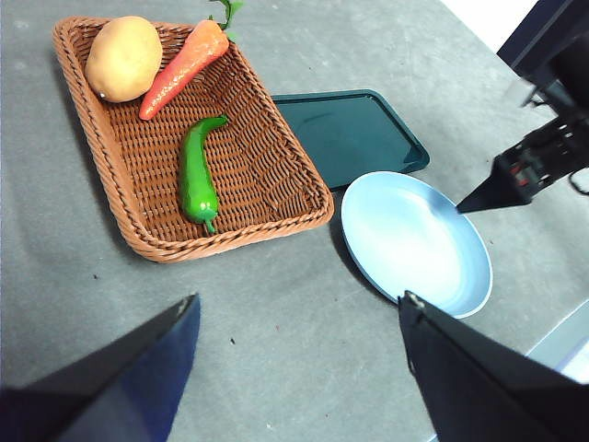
Can you tell me whether the wicker basket at pixel (x=102, y=137) is more than 40 cm from the gripper's fingertips in a straight line?
No.
Would moving right or moving left take the gripper toward the blue plate at pixel (x=414, y=241)?
Right.
In the image, to move the blue plate at pixel (x=414, y=241) to the wicker basket at pixel (x=102, y=137), is the direction down or up?
Up.
Is the pepper found to the left or right of the wicker basket at pixel (x=102, y=137) in this wrist-cam image?
Right.
in terms of distance from the camera, is the wicker basket at pixel (x=102, y=137) farther or closer than the blue plate at pixel (x=414, y=241)?
Closer.
What lateral direction should the gripper take to retreat from the potato?
Right.
Is the red-orange vegetable too far for the gripper's fingertips, given they can travel 20 cm at most?
Yes.
which way does the blue plate at pixel (x=414, y=241) move in the image to get to the potato, up or down?
Up.
